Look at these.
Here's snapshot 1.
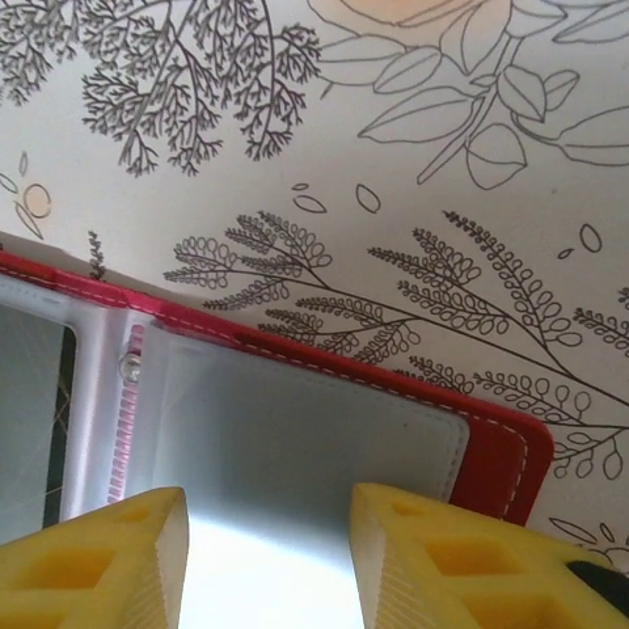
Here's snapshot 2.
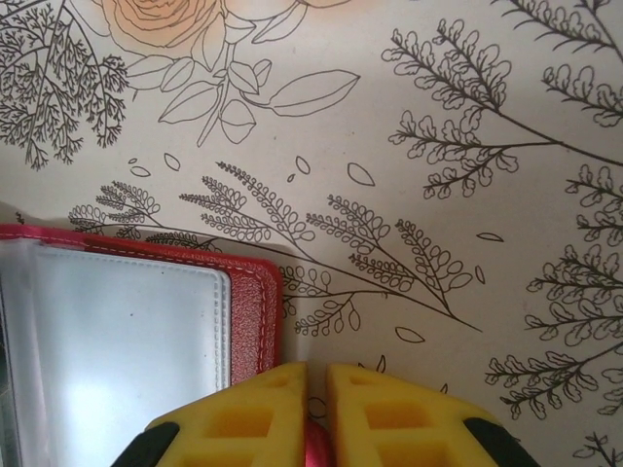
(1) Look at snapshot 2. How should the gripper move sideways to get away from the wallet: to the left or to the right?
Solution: right
